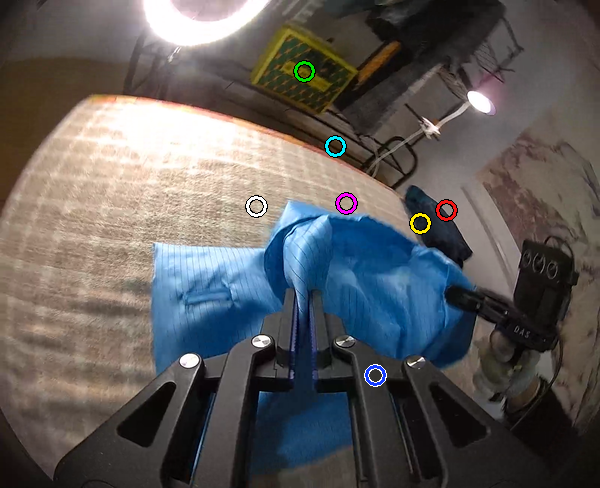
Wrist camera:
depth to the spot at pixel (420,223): 62 cm
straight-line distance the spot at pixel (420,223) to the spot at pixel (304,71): 68 cm
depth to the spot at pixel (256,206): 30 cm
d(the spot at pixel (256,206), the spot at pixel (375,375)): 27 cm
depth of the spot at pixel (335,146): 138 cm
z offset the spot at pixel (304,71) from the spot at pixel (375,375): 64 cm
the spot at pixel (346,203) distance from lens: 43 cm
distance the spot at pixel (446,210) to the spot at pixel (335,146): 86 cm
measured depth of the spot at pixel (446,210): 132 cm
